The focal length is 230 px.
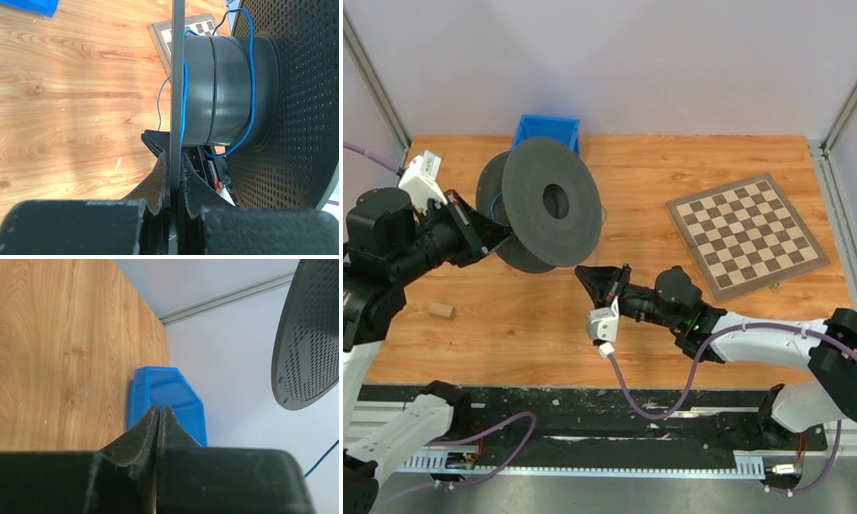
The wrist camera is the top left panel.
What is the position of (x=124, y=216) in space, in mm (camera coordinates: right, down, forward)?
(-7, 13, 34)

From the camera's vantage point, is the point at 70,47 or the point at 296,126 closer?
the point at 296,126

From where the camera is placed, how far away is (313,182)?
4.03 inches

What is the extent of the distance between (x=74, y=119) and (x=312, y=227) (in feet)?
1.597

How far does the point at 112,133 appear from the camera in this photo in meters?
0.517

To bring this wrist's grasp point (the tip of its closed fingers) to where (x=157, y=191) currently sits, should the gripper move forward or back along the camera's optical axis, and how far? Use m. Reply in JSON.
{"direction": "back", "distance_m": 0.064}

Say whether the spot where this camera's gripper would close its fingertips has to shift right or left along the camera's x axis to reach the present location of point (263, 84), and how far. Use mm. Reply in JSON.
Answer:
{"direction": "right", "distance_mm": 56}

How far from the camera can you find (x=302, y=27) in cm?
11.4

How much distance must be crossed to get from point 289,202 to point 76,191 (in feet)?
1.388

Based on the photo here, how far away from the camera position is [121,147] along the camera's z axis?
528 millimetres

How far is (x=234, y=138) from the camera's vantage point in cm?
15.9

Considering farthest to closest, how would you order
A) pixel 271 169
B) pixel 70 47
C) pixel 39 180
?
pixel 70 47
pixel 39 180
pixel 271 169

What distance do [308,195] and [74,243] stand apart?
10.9cm

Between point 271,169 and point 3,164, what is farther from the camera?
point 3,164

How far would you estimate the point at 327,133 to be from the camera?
96mm

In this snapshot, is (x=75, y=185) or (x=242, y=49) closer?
(x=242, y=49)

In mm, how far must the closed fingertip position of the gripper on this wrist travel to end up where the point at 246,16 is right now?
129

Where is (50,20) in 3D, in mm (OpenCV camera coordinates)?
(-239, -214, 463)

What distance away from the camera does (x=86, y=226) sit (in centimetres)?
3.3

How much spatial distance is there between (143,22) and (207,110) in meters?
0.548

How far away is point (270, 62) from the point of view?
0.142 meters

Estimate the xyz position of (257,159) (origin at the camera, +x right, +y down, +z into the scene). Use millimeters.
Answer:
(62, 23, 159)

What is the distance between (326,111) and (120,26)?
0.561m

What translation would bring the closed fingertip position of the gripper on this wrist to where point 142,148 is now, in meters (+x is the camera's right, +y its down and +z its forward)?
(-0.069, 0.034, 0.413)

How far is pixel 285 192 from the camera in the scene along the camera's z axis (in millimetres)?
123

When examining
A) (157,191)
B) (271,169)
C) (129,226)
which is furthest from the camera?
(271,169)
